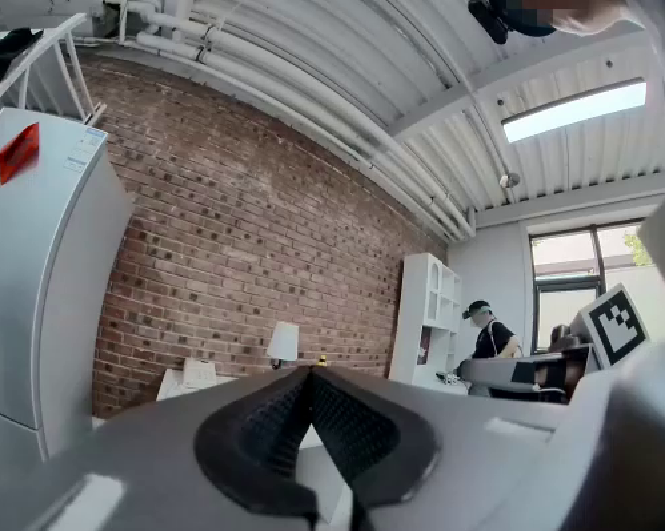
Query: Out of the spot at (337, 160) and the spot at (241, 113), which is closer in?
Result: the spot at (241, 113)
Query: camera to the spot at (364, 245) distance pls
Measure in cm.
Result: 174 cm
Query: How far from the spot at (364, 245) is the spot at (357, 200)? Measure in cm.
Result: 41 cm
Query: Of the spot at (467, 180) and the spot at (471, 292), which sits deeper in the scene?
Result: the spot at (471, 292)
Query: the depth at the spot at (357, 200)? Measure in cm.
Result: 176 cm
Query: Straight-line distance, the spot at (241, 113) to the spot at (471, 292)? Measure in cm.
Result: 332 cm
Query: Determine whether the spot at (411, 346) is located at a distance greater than 80 cm from the camera.
Result: yep
